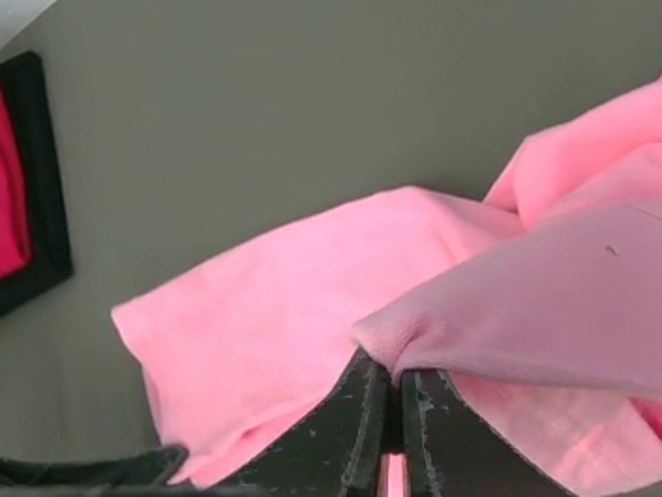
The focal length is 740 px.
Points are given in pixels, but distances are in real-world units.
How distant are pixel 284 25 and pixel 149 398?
296mm

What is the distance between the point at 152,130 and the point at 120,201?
6.5cm

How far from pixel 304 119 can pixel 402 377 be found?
41.8 cm

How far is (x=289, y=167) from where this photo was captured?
1.714 ft

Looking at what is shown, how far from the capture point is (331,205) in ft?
1.627

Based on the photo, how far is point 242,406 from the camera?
1.668 ft

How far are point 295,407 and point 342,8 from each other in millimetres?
272

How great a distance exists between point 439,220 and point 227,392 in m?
0.207

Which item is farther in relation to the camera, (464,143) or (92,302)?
(92,302)

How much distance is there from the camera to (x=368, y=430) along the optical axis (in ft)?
0.310

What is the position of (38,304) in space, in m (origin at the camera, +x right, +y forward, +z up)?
(-0.257, 0.681, -0.050)

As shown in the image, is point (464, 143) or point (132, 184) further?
point (132, 184)

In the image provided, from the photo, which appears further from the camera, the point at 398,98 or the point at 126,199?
the point at 126,199

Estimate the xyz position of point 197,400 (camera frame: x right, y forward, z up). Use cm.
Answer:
(-9.4, 54.0, -10.9)

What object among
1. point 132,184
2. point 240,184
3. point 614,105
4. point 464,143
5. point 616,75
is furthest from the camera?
point 132,184

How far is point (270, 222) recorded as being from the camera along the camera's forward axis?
0.526 m

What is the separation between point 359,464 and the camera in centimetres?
8.4

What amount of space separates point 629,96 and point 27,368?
1.836ft

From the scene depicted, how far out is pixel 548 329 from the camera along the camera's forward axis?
0.160 metres

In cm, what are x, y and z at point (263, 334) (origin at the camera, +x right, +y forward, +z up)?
(-4.6, 51.7, -6.0)

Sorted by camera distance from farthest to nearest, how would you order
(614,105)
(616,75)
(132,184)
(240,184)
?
(132,184)
(240,184)
(616,75)
(614,105)

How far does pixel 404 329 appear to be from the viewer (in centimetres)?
13.6

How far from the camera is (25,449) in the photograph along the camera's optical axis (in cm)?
66.4
